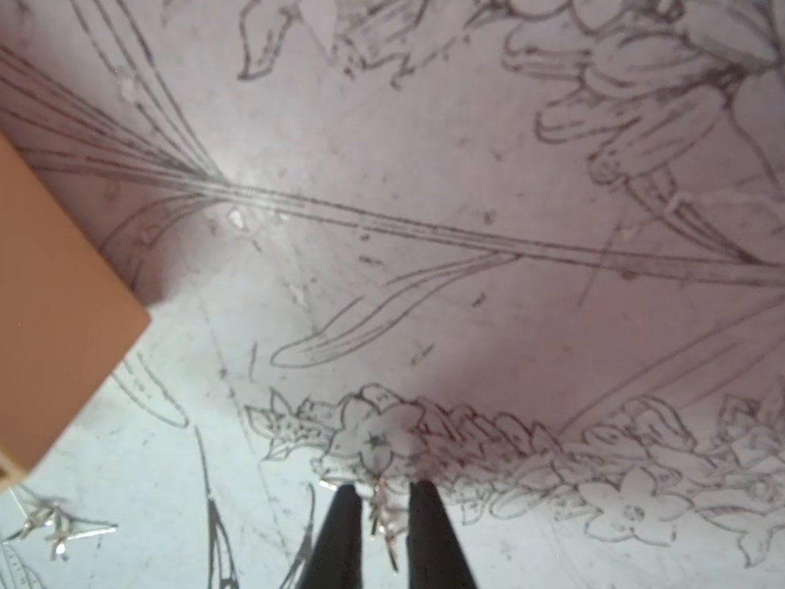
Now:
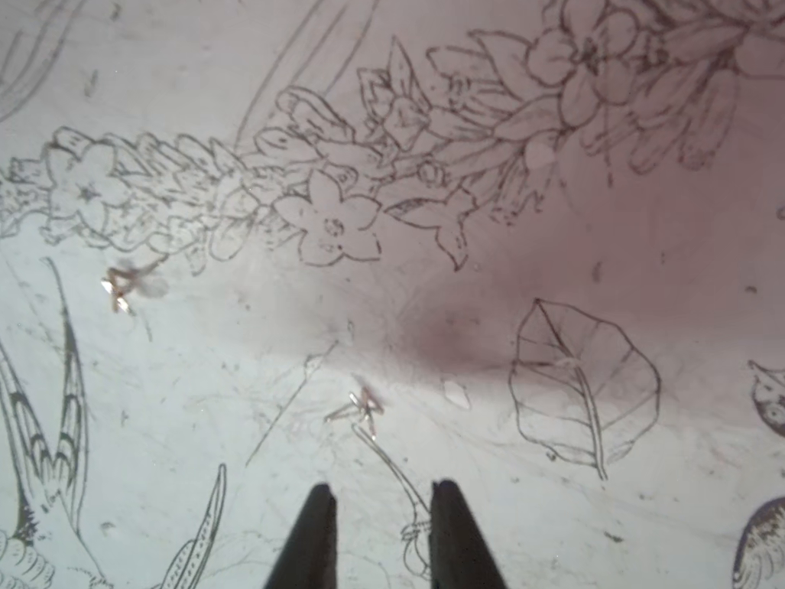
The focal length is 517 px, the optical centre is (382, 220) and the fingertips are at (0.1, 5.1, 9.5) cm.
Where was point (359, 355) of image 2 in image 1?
out of view
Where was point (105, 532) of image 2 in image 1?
out of view
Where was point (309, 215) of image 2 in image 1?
[611, 499]
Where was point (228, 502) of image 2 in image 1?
out of view
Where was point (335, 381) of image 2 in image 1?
out of view
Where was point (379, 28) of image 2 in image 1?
[768, 366]
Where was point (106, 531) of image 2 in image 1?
out of view
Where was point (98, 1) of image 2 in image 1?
[462, 287]
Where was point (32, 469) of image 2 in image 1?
out of view
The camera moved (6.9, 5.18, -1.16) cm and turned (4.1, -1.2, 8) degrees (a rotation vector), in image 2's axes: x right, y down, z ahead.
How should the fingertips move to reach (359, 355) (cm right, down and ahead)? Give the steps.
Match in image 1: out of view, so can't triangulate
Estimated depth ≈ 11.9 cm
Right of the camera ≈ -0.5 cm
Down from the camera ≈ 2.9 cm
From the fingertips = (right, down, depth) − fingertips = (-0.5, 2.9, 11.9) − (0.1, 5.1, 9.5) = (-0.6, -2.2, 2.4) cm
Between the fingers? no
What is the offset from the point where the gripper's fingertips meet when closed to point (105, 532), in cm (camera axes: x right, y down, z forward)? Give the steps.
Match in image 1: out of view, so can't triangulate
Estimated depth ≈ 14.4 cm
Right of the camera ≈ -7.7 cm
Down from the camera ≈ 8.1 cm
From the fingertips = (right, down, depth) − fingertips = (-7.7, 8.1, 14.4) − (0.1, 5.1, 9.5) = (-7.8, 3.0, 4.9) cm
Between the fingers? no
